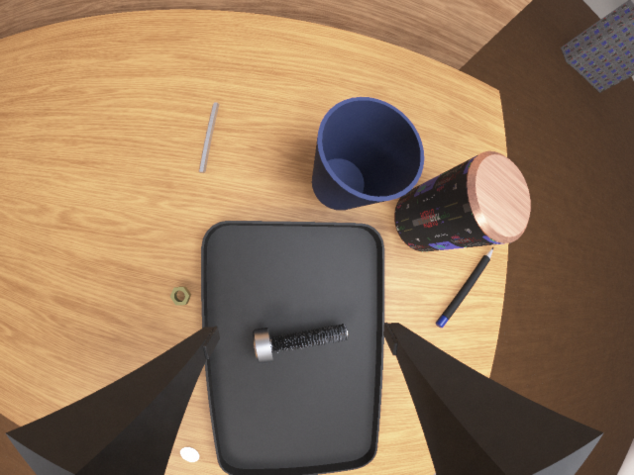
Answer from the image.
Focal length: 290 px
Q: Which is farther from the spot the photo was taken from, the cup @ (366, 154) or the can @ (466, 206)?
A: the cup
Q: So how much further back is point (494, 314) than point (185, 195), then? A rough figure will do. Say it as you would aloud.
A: five centimetres
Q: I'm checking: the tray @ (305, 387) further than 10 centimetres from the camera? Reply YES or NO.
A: YES
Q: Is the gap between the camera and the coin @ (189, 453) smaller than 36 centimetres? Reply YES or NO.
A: YES
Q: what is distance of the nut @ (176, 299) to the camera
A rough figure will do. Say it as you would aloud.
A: twenty-three centimetres
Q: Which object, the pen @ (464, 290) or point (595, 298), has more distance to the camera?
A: point (595, 298)
